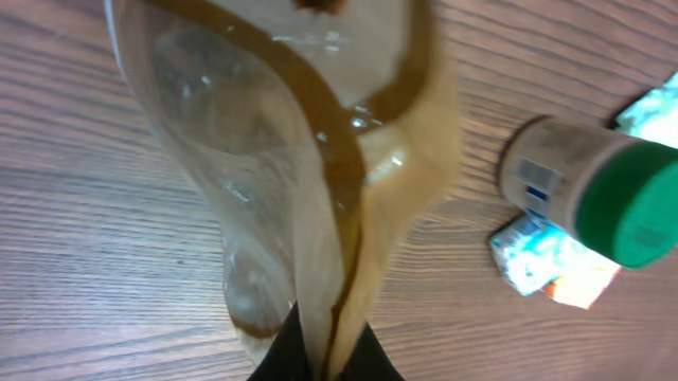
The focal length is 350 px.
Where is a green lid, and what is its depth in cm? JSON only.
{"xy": [627, 213], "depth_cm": 16.7}
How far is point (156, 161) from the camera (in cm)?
16.4
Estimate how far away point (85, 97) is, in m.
0.145
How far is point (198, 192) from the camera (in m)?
0.177
